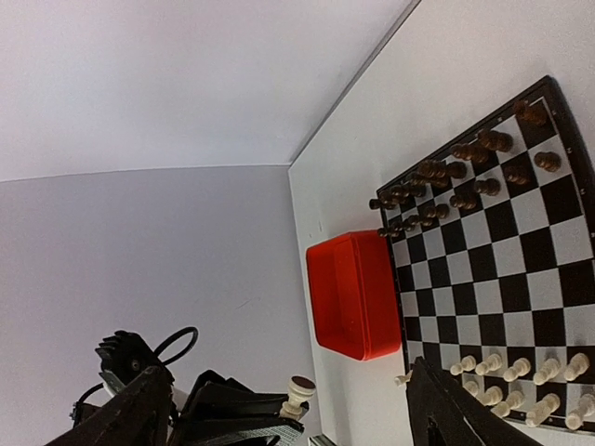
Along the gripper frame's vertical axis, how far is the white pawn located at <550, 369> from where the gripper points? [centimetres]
9 down
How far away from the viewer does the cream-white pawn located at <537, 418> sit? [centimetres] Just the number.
16
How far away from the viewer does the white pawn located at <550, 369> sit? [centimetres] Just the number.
17
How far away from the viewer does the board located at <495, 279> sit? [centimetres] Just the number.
25
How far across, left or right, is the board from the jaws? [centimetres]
19 right
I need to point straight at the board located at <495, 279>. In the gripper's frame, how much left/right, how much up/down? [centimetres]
19 right / 7 down
